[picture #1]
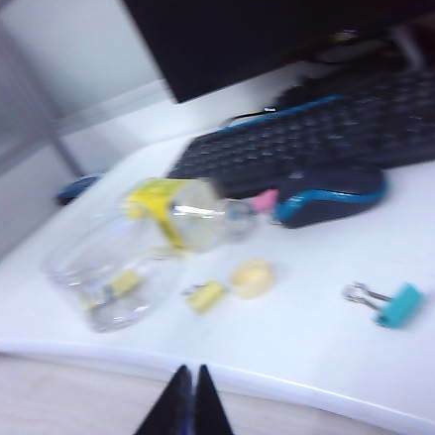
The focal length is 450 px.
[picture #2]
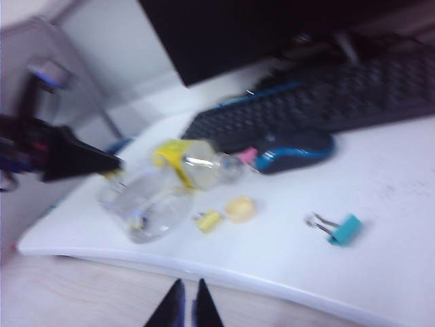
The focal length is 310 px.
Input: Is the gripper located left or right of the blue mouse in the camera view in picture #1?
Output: left
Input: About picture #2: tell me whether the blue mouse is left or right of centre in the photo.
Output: right
